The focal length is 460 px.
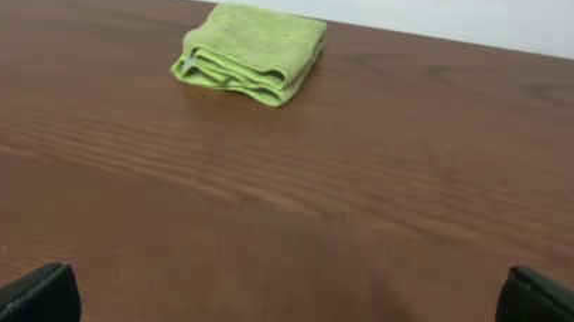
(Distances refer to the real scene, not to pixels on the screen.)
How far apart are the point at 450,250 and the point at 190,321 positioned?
0.18 meters

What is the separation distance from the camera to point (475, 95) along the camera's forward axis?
1.582 ft

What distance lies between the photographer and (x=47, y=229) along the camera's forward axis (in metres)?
0.30

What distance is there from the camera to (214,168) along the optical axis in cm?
36.3

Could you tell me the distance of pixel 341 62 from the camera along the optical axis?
20.23 inches

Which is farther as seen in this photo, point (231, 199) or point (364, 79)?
point (364, 79)

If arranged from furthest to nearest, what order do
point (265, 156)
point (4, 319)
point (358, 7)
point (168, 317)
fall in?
point (358, 7)
point (265, 156)
point (168, 317)
point (4, 319)

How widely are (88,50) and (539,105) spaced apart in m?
0.49

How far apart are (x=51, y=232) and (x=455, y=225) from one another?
279mm

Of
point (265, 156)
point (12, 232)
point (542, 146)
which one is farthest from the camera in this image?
point (542, 146)

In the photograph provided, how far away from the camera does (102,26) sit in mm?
543

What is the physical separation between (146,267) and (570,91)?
47.8 cm

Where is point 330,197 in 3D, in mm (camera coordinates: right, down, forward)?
(32, 27, 349)

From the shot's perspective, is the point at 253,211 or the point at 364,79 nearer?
the point at 253,211

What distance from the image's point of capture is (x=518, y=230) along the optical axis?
1.099 ft

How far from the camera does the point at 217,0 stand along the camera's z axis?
25.77 inches

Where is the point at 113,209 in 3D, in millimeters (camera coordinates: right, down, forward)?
(-121, 34, 324)

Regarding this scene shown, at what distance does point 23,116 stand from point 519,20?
579 millimetres

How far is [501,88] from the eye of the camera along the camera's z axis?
0.50 m

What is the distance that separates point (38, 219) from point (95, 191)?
0.04 m

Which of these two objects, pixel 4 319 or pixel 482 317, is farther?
pixel 482 317

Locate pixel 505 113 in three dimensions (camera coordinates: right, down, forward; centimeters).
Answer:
(21.9, -4.8, 45.6)

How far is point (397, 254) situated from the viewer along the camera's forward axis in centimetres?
31.1
